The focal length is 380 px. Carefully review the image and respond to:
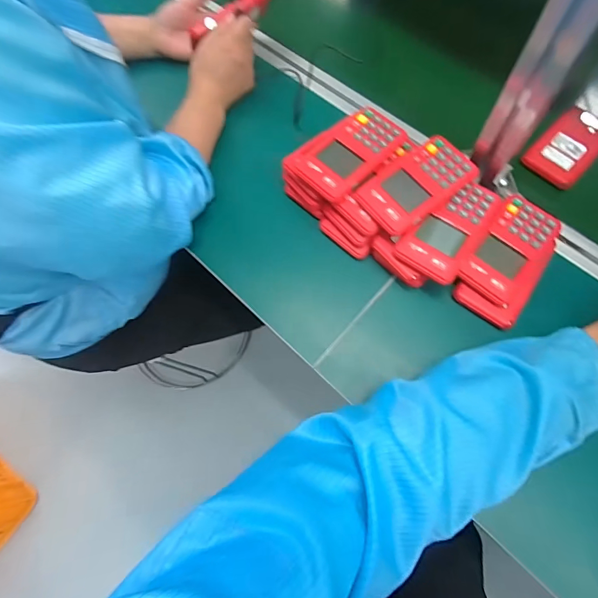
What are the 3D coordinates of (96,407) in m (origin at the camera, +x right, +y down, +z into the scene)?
(-0.584, 0.305, 1.194)

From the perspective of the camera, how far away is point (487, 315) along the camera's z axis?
1.322 feet

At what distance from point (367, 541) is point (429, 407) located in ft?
0.360

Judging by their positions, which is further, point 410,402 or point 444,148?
point 444,148

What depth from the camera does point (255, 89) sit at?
52.1 cm

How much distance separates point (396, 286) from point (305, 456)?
214 millimetres

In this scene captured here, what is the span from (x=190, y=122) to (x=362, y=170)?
225 millimetres

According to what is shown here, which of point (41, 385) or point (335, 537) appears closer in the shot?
point (335, 537)

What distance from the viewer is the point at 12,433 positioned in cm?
153.9

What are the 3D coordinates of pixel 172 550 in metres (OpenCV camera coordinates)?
(-0.076, 0.153, 0.258)

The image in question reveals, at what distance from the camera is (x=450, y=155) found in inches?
15.66

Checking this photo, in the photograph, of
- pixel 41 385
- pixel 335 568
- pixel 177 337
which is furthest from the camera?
pixel 41 385

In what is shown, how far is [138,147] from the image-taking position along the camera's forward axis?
1.212 feet

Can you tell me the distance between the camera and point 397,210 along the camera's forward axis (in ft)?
1.275

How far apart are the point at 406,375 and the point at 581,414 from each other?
166mm

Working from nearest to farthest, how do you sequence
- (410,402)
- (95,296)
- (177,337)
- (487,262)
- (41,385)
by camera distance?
(410,402) → (487,262) → (95,296) → (177,337) → (41,385)

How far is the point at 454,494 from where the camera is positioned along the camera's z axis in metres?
0.315

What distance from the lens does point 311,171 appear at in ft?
1.361

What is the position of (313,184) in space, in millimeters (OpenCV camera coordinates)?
(19, -132, 415)

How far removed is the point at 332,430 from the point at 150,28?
0.605m

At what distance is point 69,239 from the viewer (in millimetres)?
356

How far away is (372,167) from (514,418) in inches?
11.27
